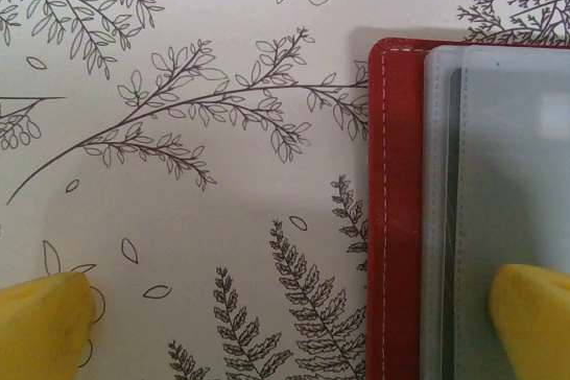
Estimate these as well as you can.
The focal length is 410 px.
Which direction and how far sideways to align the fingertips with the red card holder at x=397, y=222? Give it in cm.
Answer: Roughly 2.5 cm right.
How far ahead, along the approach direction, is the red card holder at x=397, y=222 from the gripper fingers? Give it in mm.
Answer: Estimated 10 mm.
